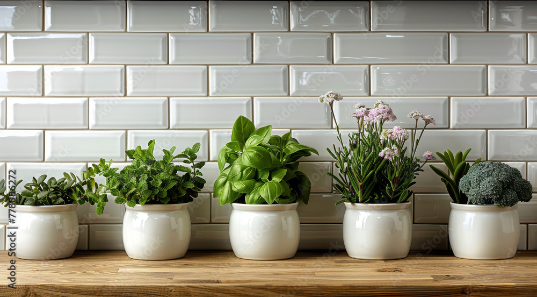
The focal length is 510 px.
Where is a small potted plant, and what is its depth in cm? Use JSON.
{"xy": [377, 181], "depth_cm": 96.1}
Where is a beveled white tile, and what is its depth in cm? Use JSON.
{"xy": [398, 110], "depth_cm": 105.6}
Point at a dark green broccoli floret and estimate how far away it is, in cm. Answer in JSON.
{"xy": [495, 184], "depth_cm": 91.3}
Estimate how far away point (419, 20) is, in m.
1.06
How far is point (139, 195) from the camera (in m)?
0.92
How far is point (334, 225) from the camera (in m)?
1.05
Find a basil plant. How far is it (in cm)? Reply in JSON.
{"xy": [261, 167], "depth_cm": 92.0}
